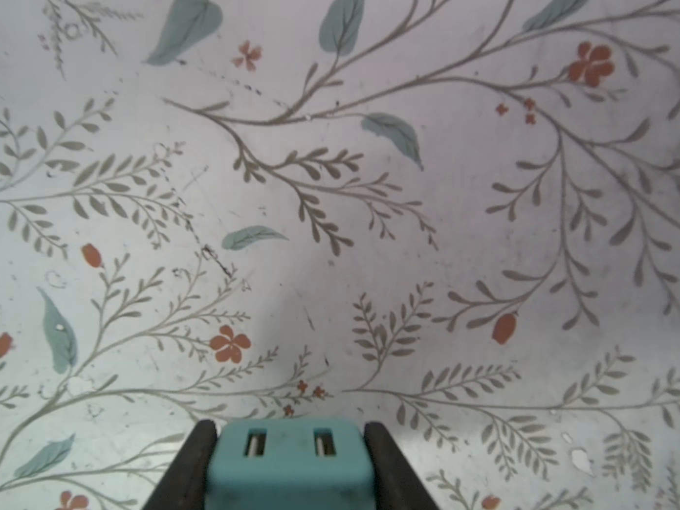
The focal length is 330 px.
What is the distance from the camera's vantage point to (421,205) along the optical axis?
0.129m

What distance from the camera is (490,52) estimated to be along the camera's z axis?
13.2cm

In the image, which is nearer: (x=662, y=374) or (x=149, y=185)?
(x=149, y=185)

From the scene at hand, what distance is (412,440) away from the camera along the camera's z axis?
0.422ft

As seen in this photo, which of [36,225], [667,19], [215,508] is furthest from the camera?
[667,19]

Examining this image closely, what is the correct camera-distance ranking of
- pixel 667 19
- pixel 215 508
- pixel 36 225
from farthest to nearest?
pixel 667 19 → pixel 36 225 → pixel 215 508

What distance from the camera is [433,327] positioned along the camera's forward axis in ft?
0.425

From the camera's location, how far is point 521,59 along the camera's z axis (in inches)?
5.24

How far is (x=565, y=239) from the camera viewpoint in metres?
0.135

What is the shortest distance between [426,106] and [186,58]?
93 mm

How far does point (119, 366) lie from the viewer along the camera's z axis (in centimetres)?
11.6

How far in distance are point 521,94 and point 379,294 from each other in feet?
0.284

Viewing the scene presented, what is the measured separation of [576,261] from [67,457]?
0.207 m

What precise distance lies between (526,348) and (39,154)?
0.199 metres

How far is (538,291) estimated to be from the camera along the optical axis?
0.134 metres

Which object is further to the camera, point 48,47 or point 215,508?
point 48,47

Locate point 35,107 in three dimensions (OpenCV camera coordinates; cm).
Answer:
(-12.0, -5.5, 11.2)

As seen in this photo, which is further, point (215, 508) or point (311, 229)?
point (311, 229)

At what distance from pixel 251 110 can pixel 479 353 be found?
0.121 m

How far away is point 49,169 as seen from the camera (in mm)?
113

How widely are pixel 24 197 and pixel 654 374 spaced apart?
0.247 metres

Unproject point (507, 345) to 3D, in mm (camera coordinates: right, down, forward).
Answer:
(61, 31, 132)

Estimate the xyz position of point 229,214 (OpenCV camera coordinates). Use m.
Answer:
(-0.043, -0.015, 0.121)
